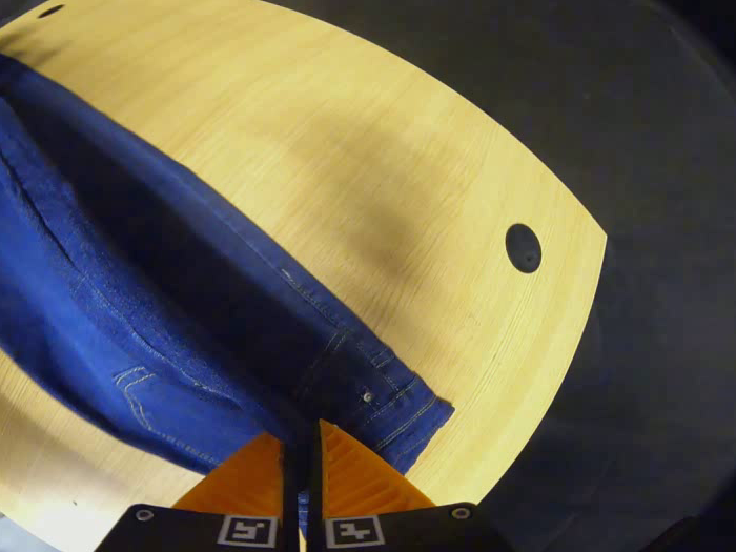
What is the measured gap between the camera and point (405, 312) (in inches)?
9.98

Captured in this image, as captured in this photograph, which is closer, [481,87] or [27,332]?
[27,332]

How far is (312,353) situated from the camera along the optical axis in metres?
0.219

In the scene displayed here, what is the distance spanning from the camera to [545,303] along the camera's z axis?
1.048 ft

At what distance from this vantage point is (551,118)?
0.881 feet

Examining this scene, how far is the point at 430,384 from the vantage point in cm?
25.3

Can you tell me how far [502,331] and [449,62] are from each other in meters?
0.302

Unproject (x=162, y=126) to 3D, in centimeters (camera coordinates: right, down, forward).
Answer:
(-15.4, -13.8, 20.4)

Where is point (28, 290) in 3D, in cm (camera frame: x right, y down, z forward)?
(-22.6, 1.0, 14.0)

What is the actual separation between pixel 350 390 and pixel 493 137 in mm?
327

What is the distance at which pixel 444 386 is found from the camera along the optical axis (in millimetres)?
258

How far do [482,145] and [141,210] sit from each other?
1.076 ft

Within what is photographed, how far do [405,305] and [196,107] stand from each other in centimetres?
24.8

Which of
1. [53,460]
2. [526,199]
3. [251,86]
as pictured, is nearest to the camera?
[53,460]

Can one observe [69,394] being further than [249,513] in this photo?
Yes

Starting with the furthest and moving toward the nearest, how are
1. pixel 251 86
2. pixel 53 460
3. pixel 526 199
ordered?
pixel 526 199, pixel 251 86, pixel 53 460

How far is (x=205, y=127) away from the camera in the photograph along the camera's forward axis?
0.714 feet

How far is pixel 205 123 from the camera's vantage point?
0.716 feet

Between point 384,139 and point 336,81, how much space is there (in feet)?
0.274

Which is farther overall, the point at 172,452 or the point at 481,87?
the point at 481,87

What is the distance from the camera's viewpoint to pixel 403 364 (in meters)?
0.245

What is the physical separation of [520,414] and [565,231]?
237mm

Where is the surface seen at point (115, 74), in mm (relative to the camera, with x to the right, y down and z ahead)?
(-220, -224, 191)
